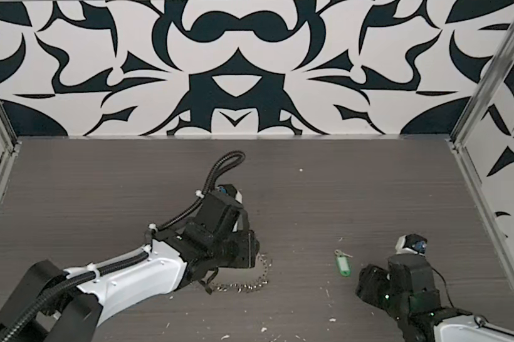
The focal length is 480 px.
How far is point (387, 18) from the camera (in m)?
1.04
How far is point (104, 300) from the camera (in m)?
0.52
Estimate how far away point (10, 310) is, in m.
0.50
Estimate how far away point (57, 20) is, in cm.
103.3
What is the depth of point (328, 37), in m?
1.08
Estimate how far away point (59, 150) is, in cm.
126.7
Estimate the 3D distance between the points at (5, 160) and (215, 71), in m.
0.61
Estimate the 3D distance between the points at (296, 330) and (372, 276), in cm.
18.1
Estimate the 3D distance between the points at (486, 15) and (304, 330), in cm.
77.8
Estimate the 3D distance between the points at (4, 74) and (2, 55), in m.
0.06
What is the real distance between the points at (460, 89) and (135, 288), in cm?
100.1
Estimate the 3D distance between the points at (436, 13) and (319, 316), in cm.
69.5
